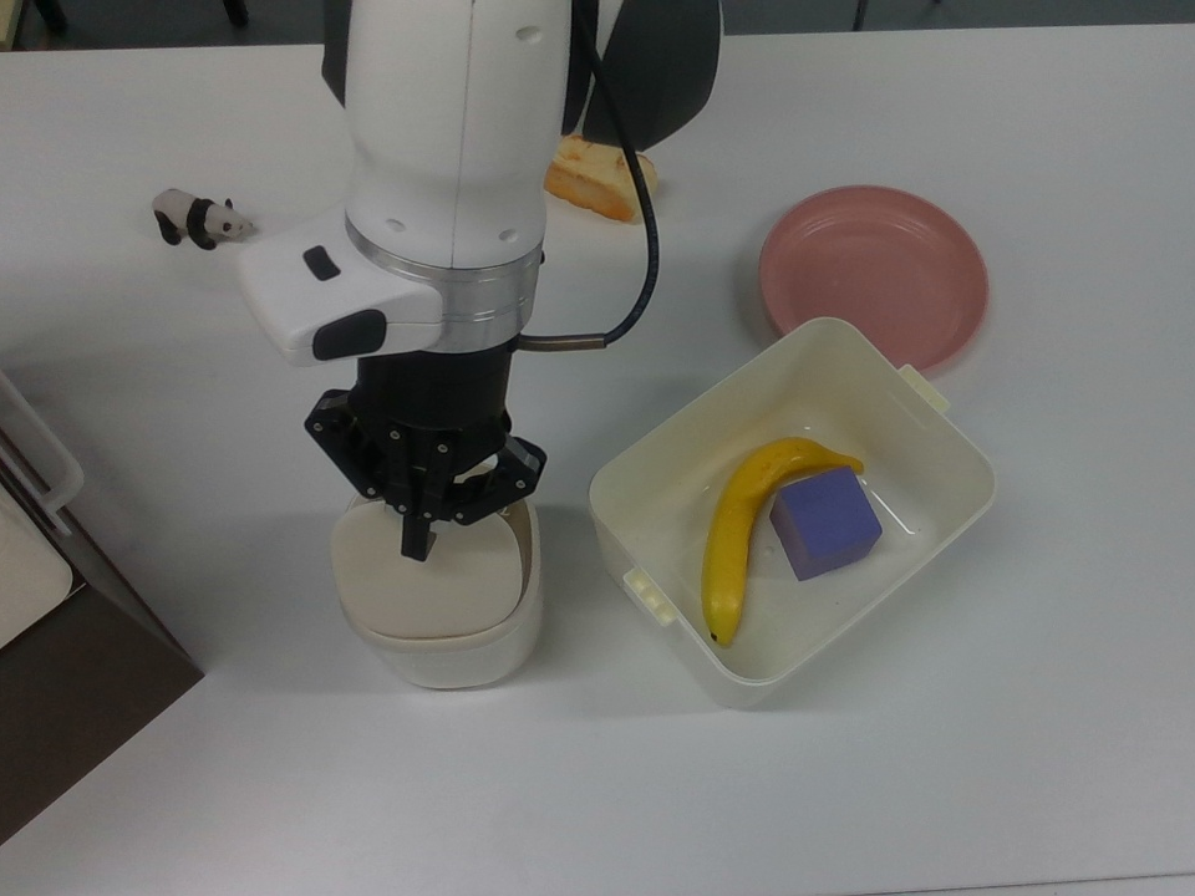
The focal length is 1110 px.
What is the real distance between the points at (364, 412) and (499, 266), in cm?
14.2
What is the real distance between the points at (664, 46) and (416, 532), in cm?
29.3
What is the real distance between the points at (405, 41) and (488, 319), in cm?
12.8
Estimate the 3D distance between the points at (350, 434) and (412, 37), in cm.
25.1
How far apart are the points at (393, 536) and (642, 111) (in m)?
0.279
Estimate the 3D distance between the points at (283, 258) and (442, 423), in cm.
10.7
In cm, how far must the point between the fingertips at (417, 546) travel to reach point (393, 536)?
1.8
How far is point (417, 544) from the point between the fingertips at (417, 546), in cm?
1.9
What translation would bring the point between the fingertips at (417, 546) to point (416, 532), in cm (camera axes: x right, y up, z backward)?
0.5, 1.1, 2.6
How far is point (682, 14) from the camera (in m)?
0.493
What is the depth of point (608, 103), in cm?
51.0
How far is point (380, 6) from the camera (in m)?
0.399
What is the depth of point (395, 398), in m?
0.523
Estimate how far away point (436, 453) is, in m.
0.567
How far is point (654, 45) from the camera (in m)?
0.494
